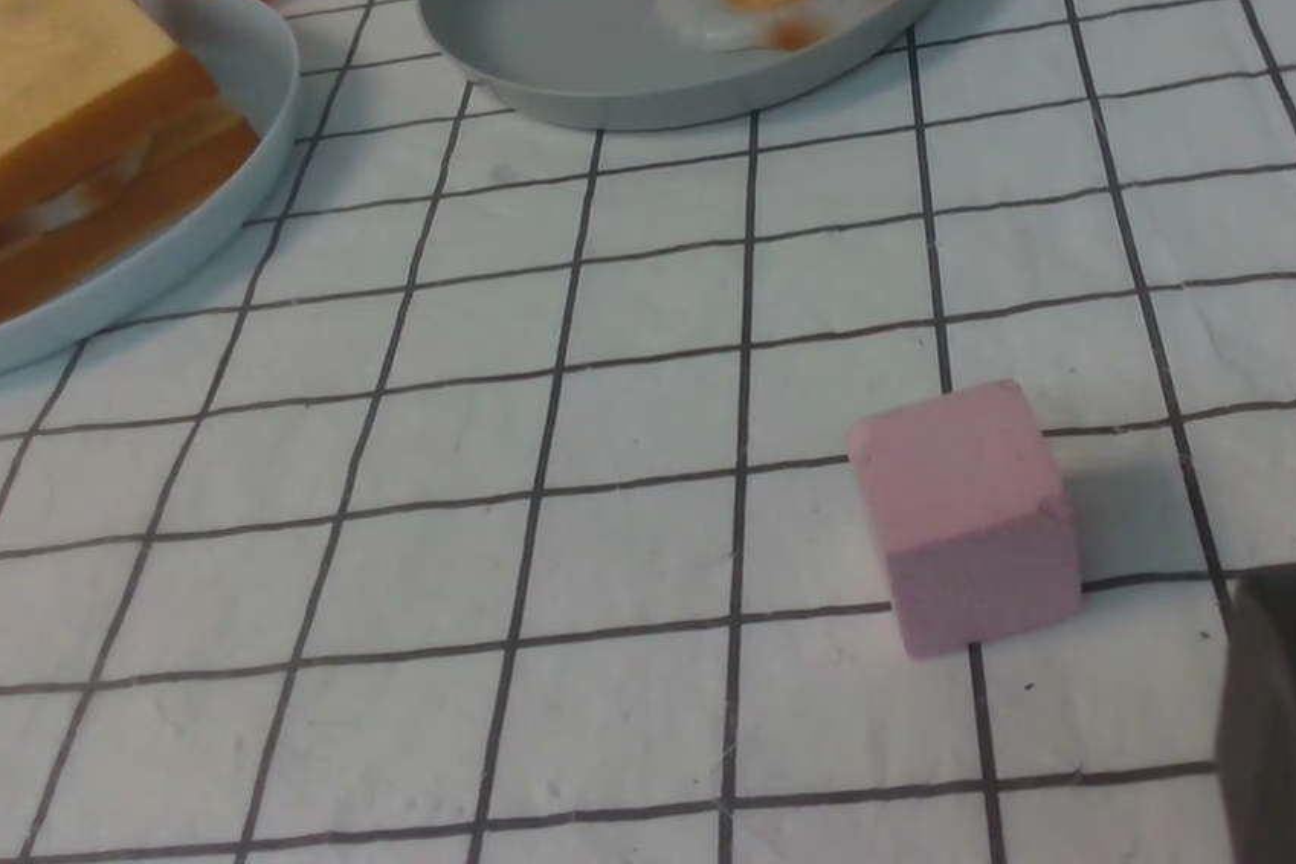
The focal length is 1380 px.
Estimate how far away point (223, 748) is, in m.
0.290
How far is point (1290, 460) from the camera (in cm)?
28.7
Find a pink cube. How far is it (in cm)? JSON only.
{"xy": [970, 518], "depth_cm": 24.6}
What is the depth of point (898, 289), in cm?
34.7
